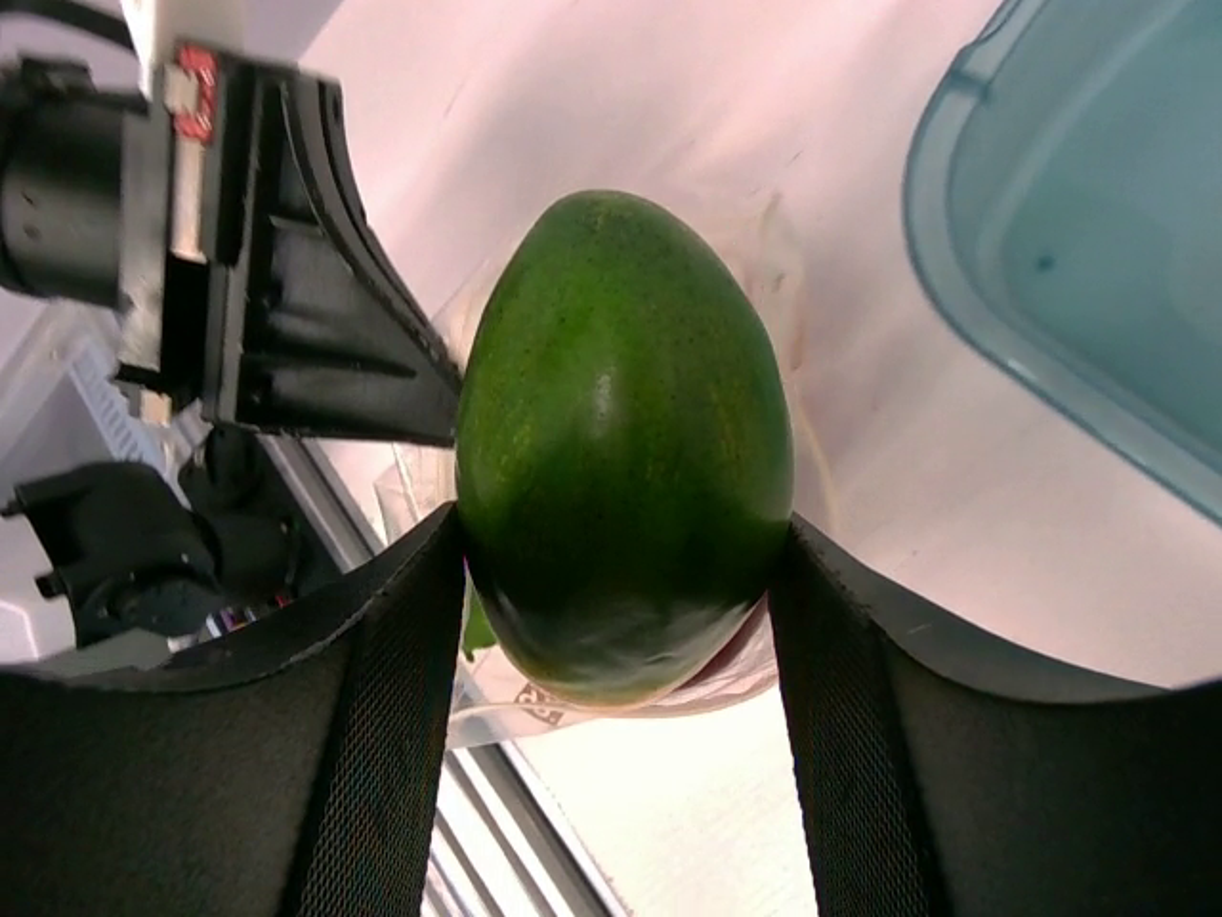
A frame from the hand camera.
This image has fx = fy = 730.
The distance between the lens and the orange-green toy mango is 11.6 cm.
Lengthwise, the orange-green toy mango comes in at around 9.9 cm.
The orange-green toy mango measures 6.2 cm across.
